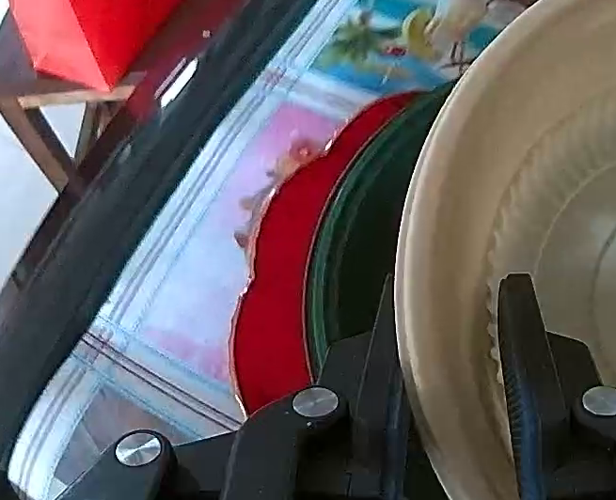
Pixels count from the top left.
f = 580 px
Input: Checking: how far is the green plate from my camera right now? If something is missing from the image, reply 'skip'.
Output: 15.5 cm, roughly.
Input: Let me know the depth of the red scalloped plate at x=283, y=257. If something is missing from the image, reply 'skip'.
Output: Close to 18.2 cm.
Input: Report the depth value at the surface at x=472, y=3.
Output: It's roughly 28.3 cm from the lens.
